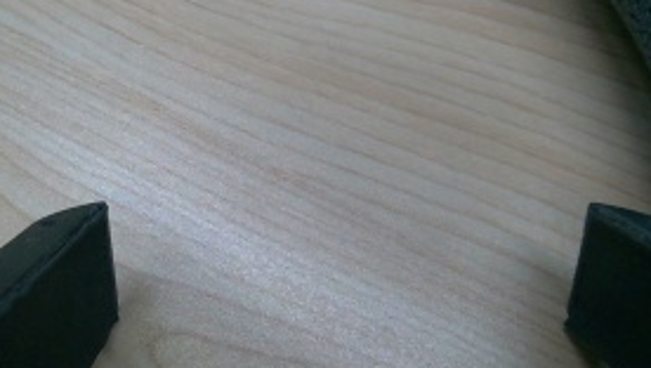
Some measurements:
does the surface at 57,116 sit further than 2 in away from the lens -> Yes
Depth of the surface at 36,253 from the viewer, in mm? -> Depth: 66 mm.
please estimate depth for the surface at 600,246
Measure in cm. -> It's 8 cm away.
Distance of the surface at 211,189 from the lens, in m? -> Around 0.11 m.
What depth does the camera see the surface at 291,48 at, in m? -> Close to 0.13 m.
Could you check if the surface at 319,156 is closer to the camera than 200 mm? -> Yes
